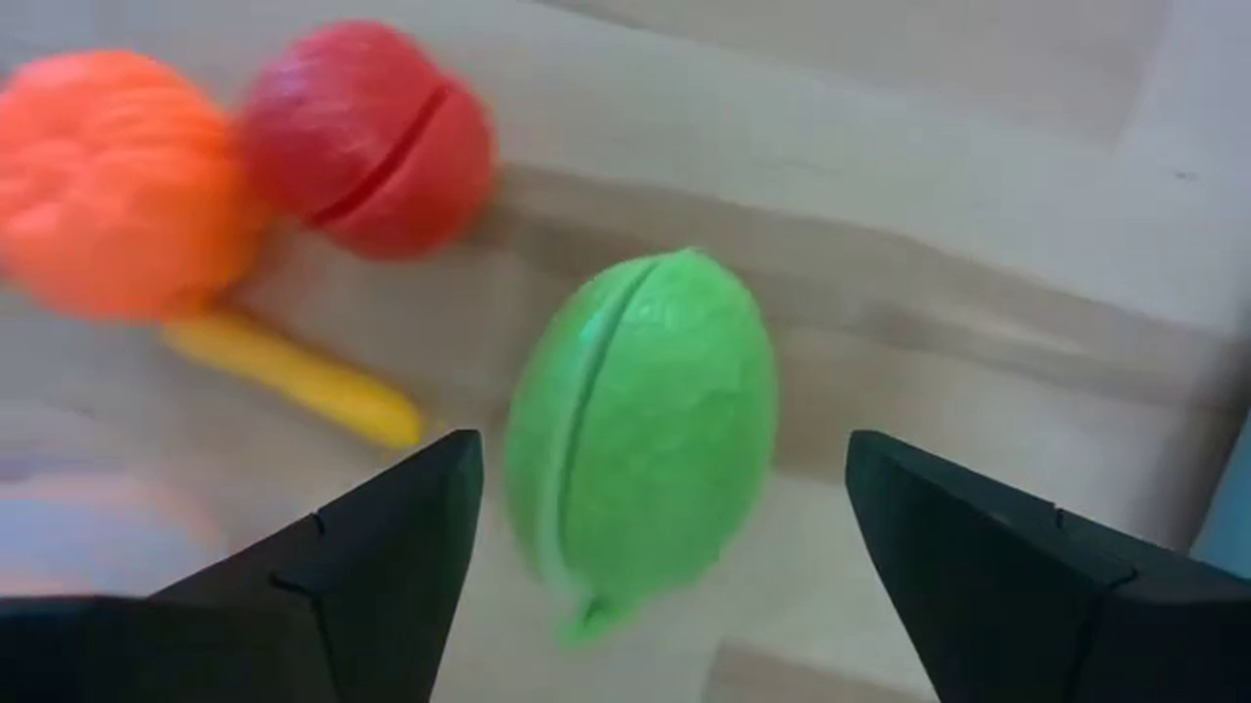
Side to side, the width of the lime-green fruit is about 54 mm.
